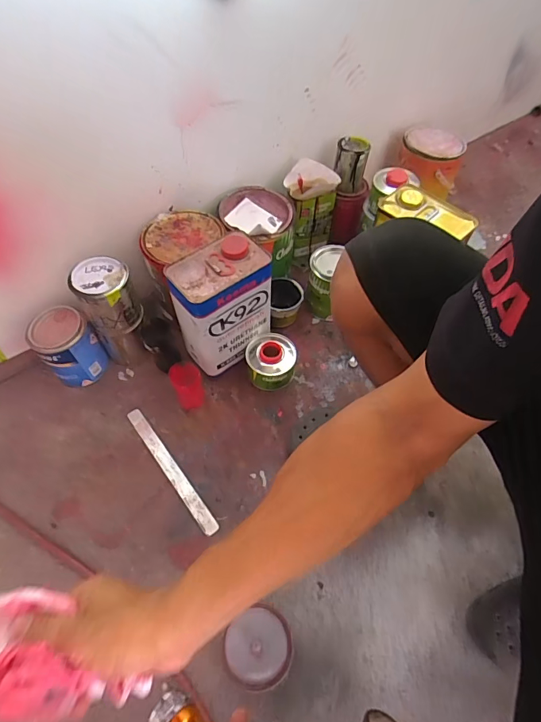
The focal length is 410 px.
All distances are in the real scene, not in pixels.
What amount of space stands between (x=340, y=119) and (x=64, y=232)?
26.91 inches

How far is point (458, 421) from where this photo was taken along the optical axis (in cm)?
28.4

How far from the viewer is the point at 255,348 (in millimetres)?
835

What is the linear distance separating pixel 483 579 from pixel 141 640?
59.6cm

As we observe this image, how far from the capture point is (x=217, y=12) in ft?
2.036

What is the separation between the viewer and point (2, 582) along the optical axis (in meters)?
0.653

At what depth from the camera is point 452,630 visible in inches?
24.96

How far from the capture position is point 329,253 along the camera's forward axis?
2.921ft

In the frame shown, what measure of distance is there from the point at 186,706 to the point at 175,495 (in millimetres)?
389

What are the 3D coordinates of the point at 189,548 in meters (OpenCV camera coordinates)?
(-0.134, 0.308, 0.676)

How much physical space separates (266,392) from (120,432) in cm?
29.7

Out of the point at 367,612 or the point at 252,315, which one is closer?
the point at 367,612

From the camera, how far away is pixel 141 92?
656 mm

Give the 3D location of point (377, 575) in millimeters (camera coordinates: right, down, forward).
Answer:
(178, 356, 679)

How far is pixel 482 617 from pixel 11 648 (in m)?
0.625

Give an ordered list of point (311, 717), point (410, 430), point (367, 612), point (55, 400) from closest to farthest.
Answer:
1. point (410, 430)
2. point (311, 717)
3. point (367, 612)
4. point (55, 400)

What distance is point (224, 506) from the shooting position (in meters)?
0.725

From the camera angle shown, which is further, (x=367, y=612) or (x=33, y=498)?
(x=33, y=498)

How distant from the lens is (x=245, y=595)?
321mm

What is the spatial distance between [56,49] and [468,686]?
107.5 centimetres

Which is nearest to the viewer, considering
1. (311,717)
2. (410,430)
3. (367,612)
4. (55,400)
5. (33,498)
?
(410,430)

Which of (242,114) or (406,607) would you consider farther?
(242,114)

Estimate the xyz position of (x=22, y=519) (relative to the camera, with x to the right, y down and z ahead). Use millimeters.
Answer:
(-429, 274, 708)
